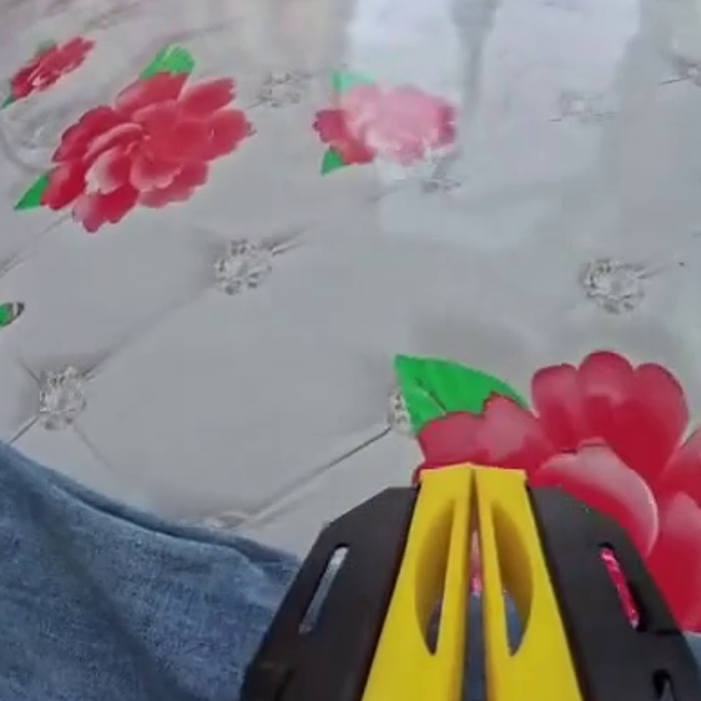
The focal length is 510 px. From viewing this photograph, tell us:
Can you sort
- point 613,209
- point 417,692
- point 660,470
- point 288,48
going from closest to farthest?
point 417,692, point 660,470, point 613,209, point 288,48

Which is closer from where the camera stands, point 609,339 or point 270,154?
point 609,339

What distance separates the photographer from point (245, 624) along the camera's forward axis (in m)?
0.213

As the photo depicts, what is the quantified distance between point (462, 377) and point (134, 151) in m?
0.296

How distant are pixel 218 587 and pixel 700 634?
0.790ft

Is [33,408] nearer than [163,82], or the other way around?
[33,408]

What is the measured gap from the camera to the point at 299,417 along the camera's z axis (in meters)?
0.270

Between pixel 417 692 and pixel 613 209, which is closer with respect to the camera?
pixel 417 692

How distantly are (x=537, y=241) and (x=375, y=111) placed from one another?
15.2 cm

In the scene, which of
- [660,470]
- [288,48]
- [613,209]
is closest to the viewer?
[660,470]

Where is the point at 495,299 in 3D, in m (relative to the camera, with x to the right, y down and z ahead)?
(0.081, -0.031, 0.285)

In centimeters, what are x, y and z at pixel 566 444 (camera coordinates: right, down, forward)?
(11.2, 4.6, 24.7)

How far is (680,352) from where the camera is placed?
0.260m

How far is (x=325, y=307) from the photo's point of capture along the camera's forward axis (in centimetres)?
29.4

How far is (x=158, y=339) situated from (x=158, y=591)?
0.143 meters

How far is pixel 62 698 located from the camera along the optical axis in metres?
0.209

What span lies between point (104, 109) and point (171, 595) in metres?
0.383

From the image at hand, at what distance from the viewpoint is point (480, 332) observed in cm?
27.8

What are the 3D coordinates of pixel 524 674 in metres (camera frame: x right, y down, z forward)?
(0.024, 0.046, 0.060)

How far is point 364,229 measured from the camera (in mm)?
313

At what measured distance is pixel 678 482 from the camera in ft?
0.754

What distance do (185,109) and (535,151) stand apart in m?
0.258

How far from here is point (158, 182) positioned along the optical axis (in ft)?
1.153
